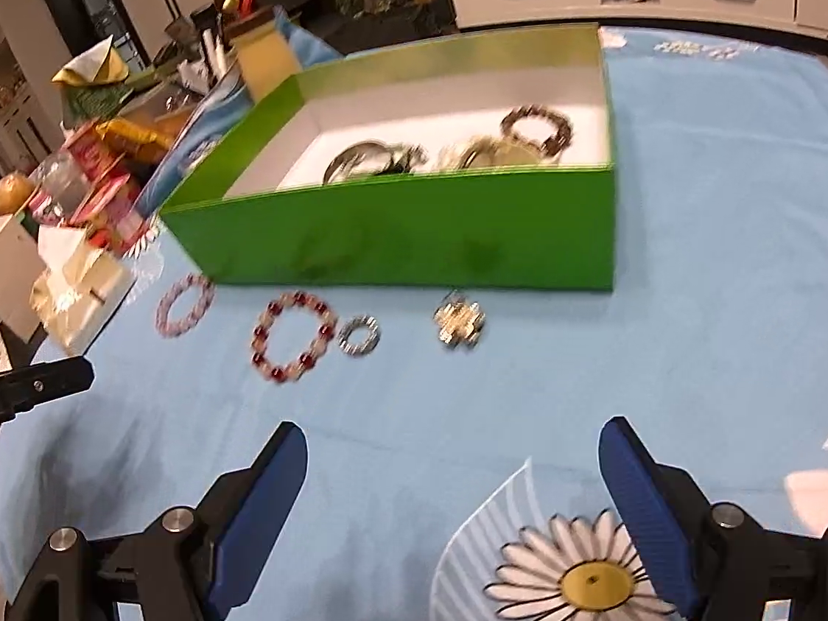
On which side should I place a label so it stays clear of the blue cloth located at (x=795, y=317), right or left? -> left
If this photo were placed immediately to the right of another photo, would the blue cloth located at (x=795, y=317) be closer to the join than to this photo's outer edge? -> no
